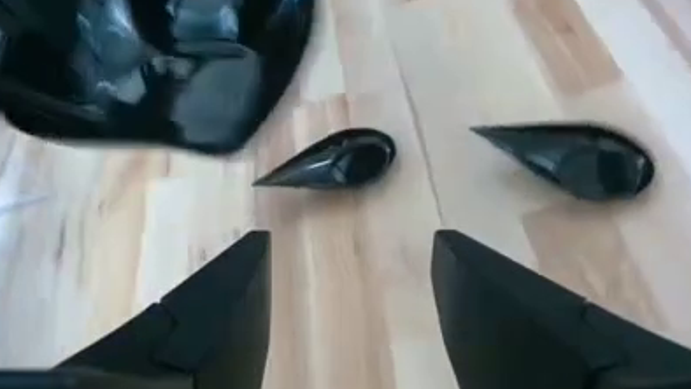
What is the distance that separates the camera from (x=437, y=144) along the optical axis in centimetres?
39.1

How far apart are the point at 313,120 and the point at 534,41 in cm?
17.2

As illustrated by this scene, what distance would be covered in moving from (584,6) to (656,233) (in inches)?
7.46

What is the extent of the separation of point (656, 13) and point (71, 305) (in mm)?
469

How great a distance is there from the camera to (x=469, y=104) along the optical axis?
15.78 inches

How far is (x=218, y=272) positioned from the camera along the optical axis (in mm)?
84

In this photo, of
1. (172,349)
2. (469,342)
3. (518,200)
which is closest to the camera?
(172,349)

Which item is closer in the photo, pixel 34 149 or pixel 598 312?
pixel 598 312

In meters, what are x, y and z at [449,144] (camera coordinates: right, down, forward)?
(0.069, -0.034, 0.387)

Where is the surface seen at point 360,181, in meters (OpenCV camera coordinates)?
(0.009, -0.009, 0.386)

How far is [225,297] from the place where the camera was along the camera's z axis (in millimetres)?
76

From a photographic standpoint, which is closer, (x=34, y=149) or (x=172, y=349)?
(x=172, y=349)

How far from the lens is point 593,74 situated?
381 mm

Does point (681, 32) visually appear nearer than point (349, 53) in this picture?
Yes

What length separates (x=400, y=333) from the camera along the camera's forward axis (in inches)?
12.92

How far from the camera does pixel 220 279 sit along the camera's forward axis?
82mm

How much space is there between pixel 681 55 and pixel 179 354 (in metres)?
0.396

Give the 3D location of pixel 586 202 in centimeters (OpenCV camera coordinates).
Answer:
(13.6, 0.4, 33.4)

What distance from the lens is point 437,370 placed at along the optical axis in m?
0.311

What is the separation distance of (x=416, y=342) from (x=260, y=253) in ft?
0.804

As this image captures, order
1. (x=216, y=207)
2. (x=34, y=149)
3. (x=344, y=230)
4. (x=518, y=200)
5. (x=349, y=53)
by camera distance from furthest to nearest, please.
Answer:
(x=34, y=149) > (x=349, y=53) > (x=216, y=207) > (x=344, y=230) > (x=518, y=200)

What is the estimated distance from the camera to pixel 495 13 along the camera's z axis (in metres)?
0.442

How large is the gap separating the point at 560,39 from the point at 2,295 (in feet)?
1.570
